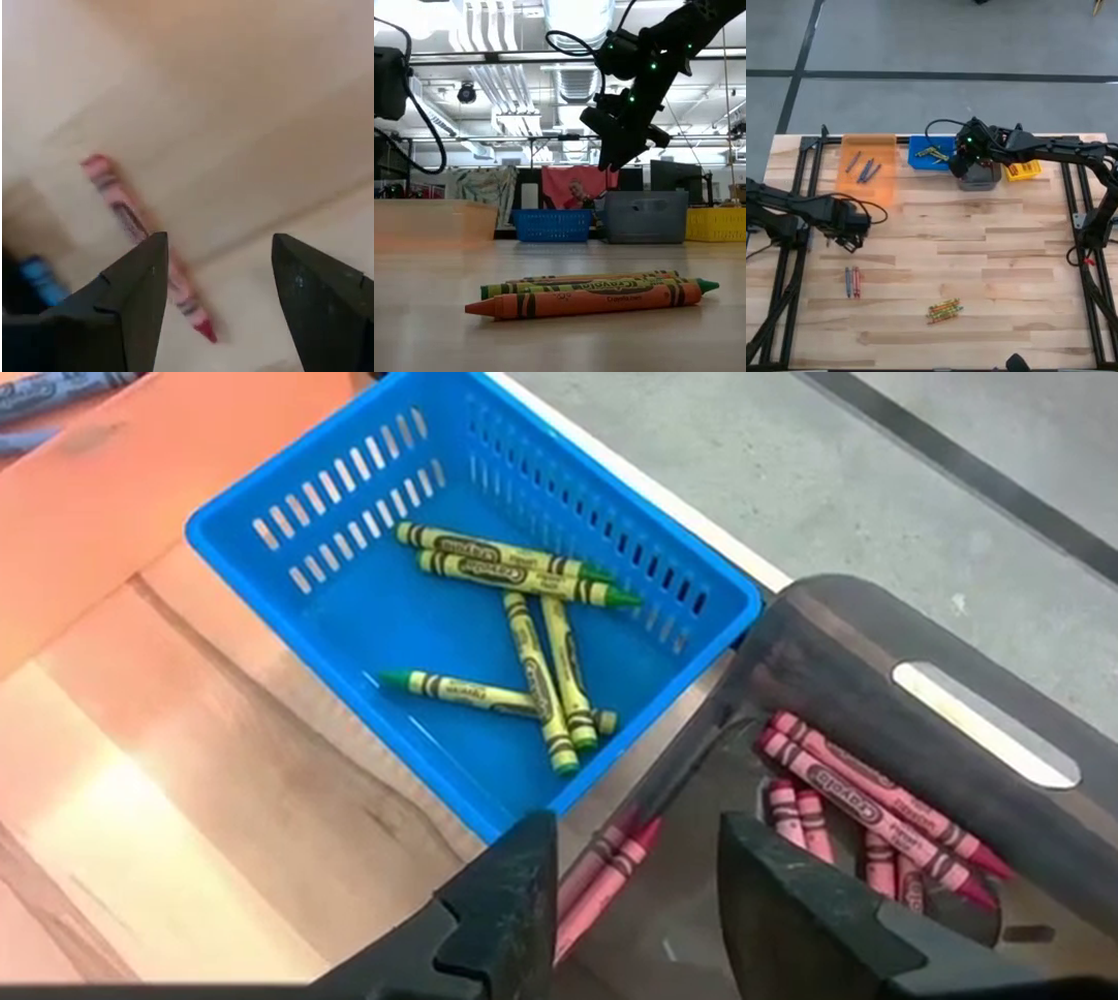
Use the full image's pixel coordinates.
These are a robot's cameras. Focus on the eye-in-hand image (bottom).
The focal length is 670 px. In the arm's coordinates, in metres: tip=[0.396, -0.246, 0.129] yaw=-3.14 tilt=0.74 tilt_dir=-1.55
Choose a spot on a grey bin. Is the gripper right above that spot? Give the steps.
Grey bin: at (1001, 815)
Where the gripper would land: (625, 930)
Error right in the image: about 0.120 m
Error up in the image: about 0.033 m
Image right, in the arm's axes = (cos(yaw), sin(yaw)) = (cos(-3.14), sin(-3.14)) = (-1.000, -0.002)
Image up, in the arm's axes = (-sin(yaw), cos(yaw)) = (0.002, -1.000)
Move = error right * image right + error up * image up = 0.120 * (-1.000, -0.002) + 0.033 * (0.002, -1.000) = (-0.120, -0.033) m
New position = tip + move = (0.396, -0.246) + (-0.120, -0.033) = (0.276, -0.279) m
Distance to move = sqrt((-0.120)^2 + (-0.033)^2) = 0.124 m
Lined up (within 0.02 m)? 0.124 >= 0.02, so no
